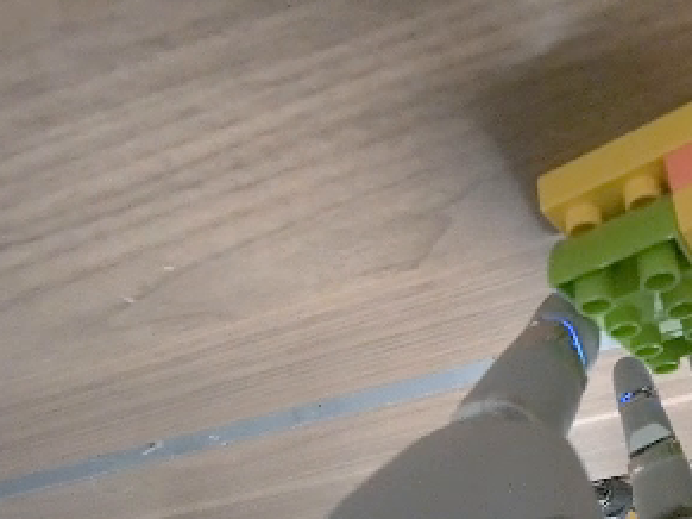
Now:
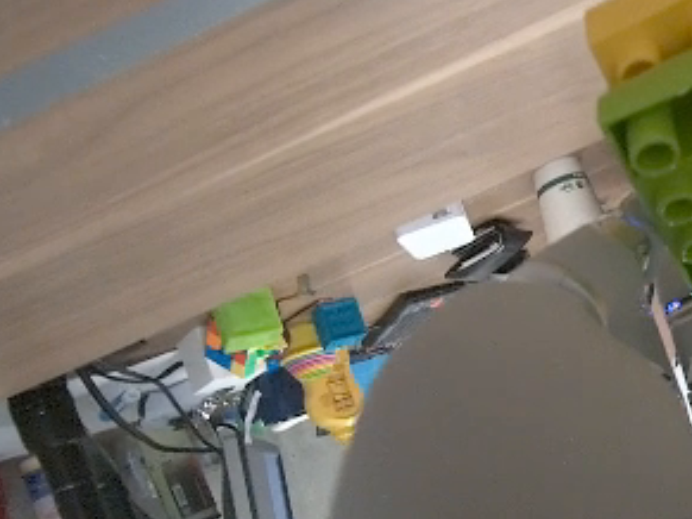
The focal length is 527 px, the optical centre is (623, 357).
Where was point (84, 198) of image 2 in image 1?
[262, 477]
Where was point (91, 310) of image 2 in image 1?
out of view
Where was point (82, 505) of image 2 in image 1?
out of view
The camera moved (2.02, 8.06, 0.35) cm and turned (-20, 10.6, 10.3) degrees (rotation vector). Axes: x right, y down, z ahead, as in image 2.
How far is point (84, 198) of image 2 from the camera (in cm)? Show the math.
Same point in image 1: (262, 477)
Lens distortion: small, but non-square pixels can throw off triangulation
Estimated depth ≈ 27.8 cm
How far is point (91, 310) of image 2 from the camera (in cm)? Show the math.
Same point in image 1: out of view, so can't triangulate
Estimated depth ≈ 39.3 cm
